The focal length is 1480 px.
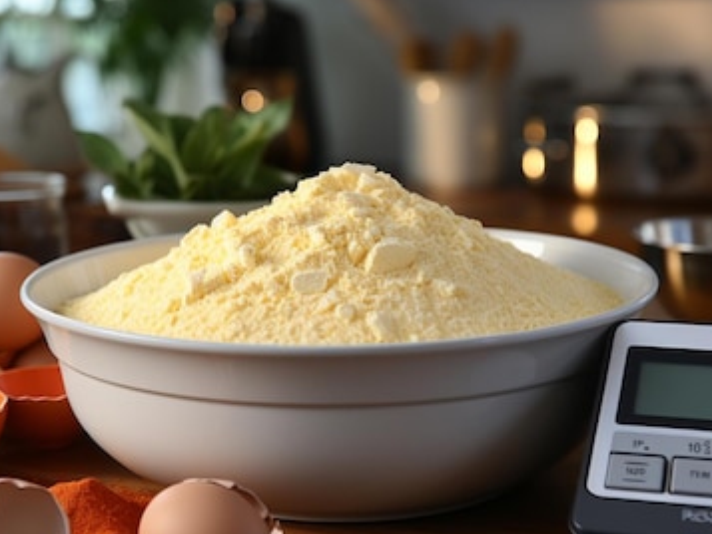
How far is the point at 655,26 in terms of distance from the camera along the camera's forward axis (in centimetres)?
280

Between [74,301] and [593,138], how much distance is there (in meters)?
1.63

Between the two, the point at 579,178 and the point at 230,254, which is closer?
the point at 230,254

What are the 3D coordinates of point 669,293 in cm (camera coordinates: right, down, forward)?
(24, 2, 112)

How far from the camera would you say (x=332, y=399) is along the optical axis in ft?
2.45

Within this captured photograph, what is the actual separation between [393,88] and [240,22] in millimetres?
439

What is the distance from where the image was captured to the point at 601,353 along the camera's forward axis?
2.70 ft

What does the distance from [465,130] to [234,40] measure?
457 mm

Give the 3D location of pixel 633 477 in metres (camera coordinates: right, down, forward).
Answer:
(0.14, 0.10, 0.74)

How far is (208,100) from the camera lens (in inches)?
128

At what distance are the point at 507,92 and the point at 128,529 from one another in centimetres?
214

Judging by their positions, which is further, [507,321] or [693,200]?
[693,200]

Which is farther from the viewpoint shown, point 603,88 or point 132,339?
point 603,88

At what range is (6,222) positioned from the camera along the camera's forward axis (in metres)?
1.23

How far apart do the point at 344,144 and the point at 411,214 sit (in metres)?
2.27

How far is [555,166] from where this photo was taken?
2.48 m

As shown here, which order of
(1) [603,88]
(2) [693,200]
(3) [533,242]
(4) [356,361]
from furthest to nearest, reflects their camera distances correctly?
(1) [603,88] > (2) [693,200] > (3) [533,242] > (4) [356,361]

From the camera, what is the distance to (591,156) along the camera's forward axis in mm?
2424

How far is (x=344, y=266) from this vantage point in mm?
805

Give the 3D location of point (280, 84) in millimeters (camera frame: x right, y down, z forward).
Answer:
(-139, -336, 2711)

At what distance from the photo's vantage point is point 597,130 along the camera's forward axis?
2420 millimetres

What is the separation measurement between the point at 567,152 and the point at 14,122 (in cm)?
90

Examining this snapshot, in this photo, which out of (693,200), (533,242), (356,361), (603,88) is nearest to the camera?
(356,361)
